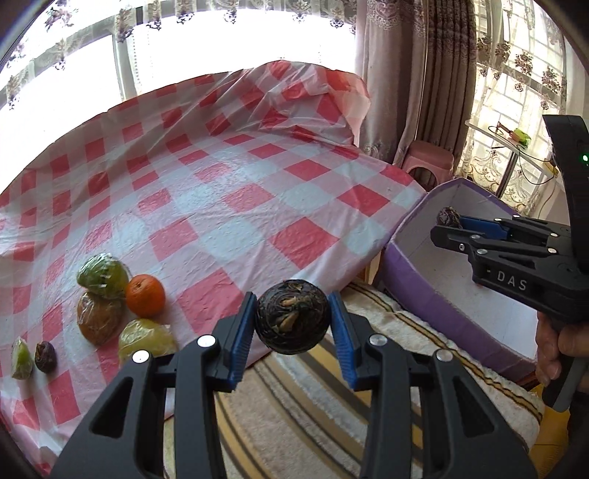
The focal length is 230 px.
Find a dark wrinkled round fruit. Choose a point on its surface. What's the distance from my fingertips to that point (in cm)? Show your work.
Where the fingertips would meet: at (293, 301), depth ≈ 13.1 cm
Dark wrinkled round fruit: at (291, 316), depth ≈ 10.1 cm
Forward = object depth - fingertip depth = 10.1 - 13.1 = -3.0 cm
Right of the fingertips ≈ -0.1 cm
Down from the fingertips ≈ -0.1 cm
Straight-line distance = √(forward² + right² + down²) = √((-3.0)² + (-0.1)² + (-0.1)²) = 3.0 cm
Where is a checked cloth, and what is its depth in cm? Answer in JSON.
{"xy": [229, 206], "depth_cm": 28.7}
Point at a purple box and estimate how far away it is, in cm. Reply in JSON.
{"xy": [441, 309], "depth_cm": 17.7}
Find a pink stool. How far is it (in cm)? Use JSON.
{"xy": [429, 158], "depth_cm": 97.6}
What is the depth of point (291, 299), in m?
0.11
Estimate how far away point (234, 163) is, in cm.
37.9
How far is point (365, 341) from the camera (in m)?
0.08
